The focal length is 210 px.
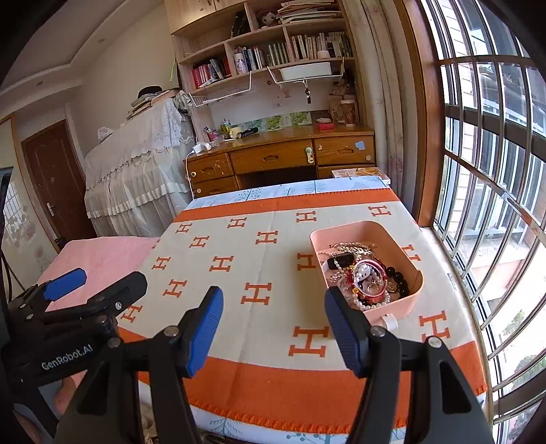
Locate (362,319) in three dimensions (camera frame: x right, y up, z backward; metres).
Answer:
(0.040, -0.038, -0.083)

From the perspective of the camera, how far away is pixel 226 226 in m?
0.518

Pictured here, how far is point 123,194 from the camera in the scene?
1.372 meters

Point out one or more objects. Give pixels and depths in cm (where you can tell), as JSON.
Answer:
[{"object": "barred window", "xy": [494, 204]}, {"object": "pink tray", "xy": [392, 250], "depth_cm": 29.1}]

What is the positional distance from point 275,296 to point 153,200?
1.412 metres

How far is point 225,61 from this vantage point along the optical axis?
1057mm

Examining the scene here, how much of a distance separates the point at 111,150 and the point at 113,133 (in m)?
0.173

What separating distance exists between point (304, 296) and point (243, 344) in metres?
0.114

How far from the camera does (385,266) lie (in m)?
0.306

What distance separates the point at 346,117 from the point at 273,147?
0.496 metres

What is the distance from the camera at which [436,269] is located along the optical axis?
266mm

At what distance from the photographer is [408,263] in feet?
0.816

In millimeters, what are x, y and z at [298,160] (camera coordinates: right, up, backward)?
(135, 413, -1100)

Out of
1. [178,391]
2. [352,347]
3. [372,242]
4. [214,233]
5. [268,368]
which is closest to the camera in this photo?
[178,391]

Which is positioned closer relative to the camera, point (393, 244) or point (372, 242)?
point (393, 244)

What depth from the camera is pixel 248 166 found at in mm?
1185

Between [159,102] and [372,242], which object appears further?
[159,102]

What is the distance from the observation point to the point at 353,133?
93.8 cm
